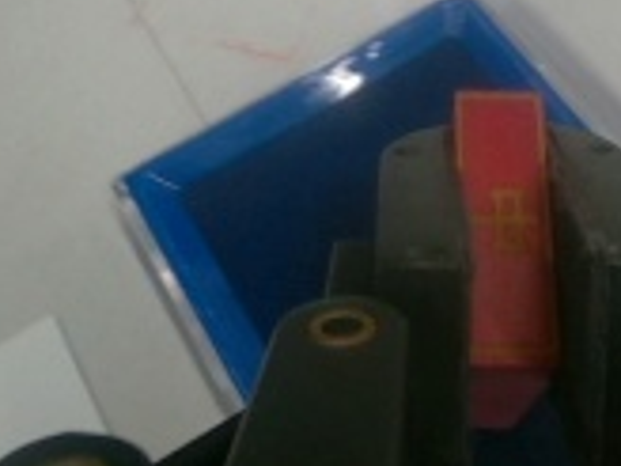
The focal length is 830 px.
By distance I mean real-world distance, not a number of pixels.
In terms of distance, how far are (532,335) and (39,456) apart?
0.157 ft

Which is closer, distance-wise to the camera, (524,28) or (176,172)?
(176,172)

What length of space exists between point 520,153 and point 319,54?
10.3 cm

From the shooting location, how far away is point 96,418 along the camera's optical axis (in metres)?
0.167

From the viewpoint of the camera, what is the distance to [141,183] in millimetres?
167

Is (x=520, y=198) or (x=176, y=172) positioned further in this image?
(x=176, y=172)

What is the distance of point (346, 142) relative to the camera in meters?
0.164

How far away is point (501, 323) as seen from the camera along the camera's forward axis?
0.087m

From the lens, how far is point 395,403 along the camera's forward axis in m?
0.063

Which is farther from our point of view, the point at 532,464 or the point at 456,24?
the point at 456,24

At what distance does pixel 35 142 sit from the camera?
0.640 feet

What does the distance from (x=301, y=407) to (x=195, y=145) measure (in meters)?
0.111

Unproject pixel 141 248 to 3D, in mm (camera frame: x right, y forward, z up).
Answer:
(-34, 180, -3)

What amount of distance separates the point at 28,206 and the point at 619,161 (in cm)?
13.7

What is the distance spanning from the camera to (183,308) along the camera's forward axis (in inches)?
6.20

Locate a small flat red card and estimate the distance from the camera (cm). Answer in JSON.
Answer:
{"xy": [501, 229], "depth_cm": 9.2}

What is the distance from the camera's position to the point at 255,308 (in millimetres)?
153

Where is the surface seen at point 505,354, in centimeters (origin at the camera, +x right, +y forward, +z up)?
(2.1, 8.6, -1.3)
